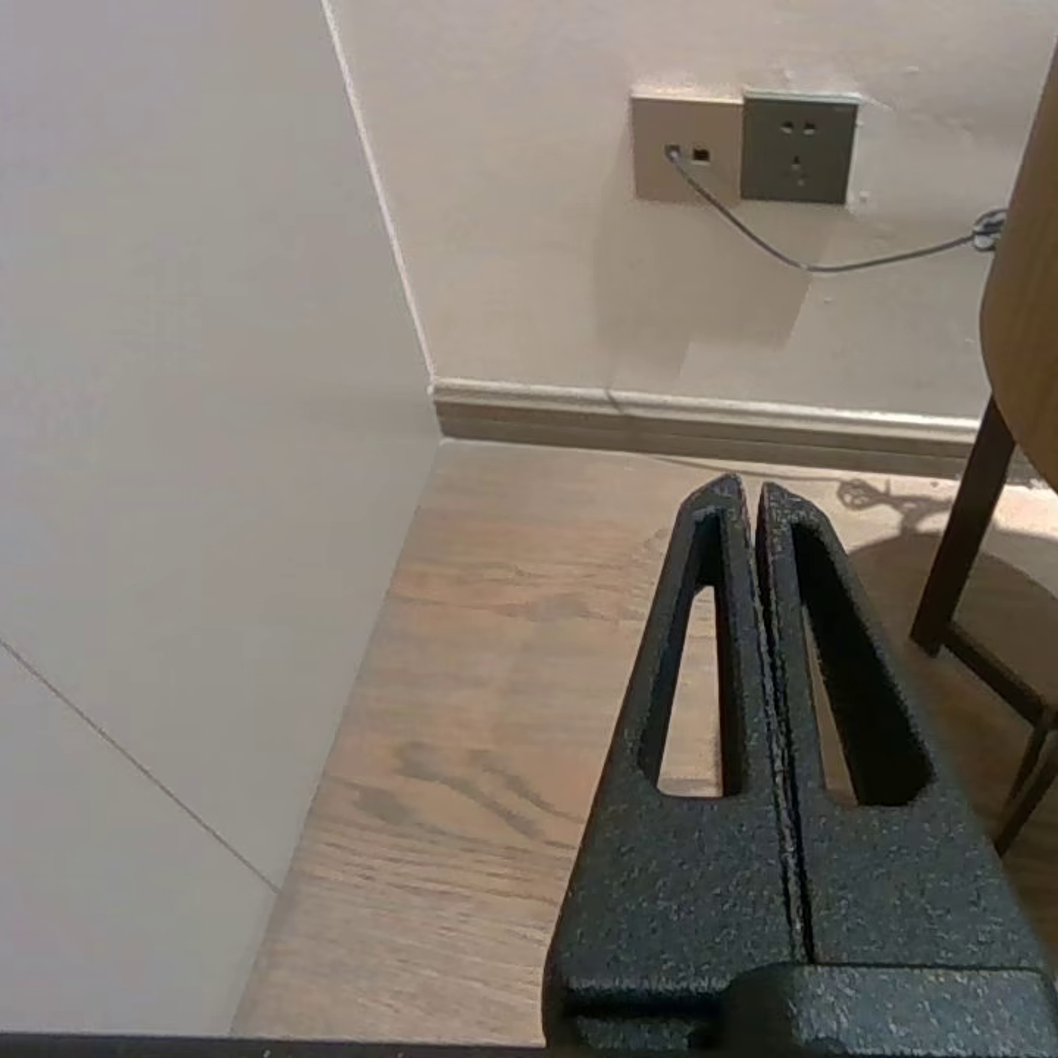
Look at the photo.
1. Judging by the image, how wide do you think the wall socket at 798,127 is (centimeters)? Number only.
9.0
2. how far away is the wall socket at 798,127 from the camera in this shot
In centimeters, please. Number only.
78.3
